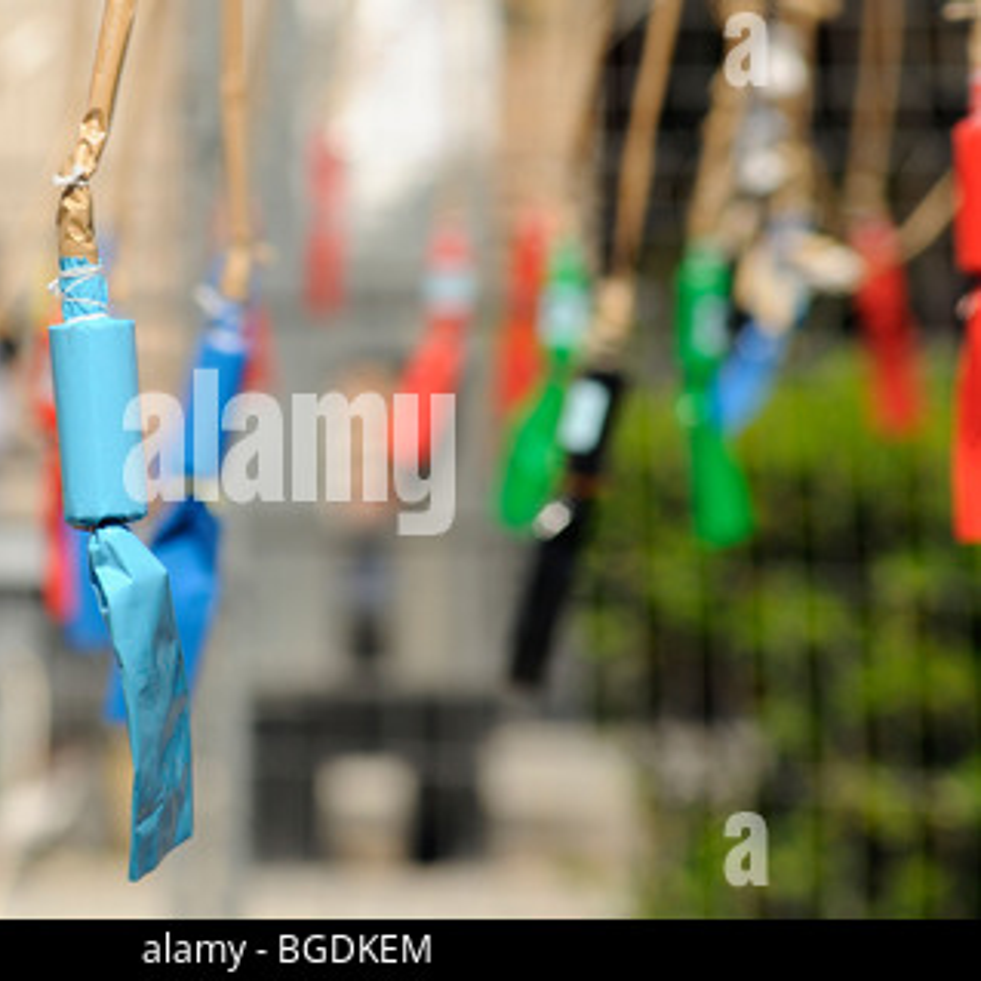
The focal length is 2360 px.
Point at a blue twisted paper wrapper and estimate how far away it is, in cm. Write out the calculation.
Pixel: (139, 635)
Endpoints: (72, 259), (170, 850)
Size in the image = √((170 - 72)² + (850 - 259)²) = 599 px
True size ≈ 14.0 cm
Depth = focal length × true size / size in the image = 2360 × 14.0 / 599 = 55.2 cm
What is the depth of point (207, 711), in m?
0.762
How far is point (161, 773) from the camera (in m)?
0.555
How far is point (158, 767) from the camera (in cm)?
55.4
